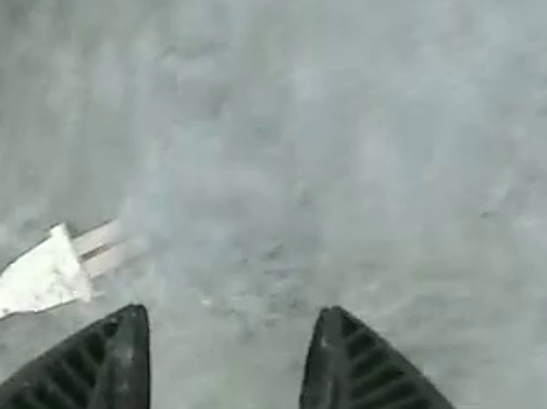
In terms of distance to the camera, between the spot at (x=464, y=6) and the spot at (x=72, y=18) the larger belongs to the spot at (x=464, y=6).
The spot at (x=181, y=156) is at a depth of 23.4 cm.
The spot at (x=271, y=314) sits 24.8 cm from the camera.
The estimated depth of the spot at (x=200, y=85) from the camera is 23.4 cm.
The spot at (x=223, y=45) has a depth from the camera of 23.5 cm.
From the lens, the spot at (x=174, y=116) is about 23.2 cm away.
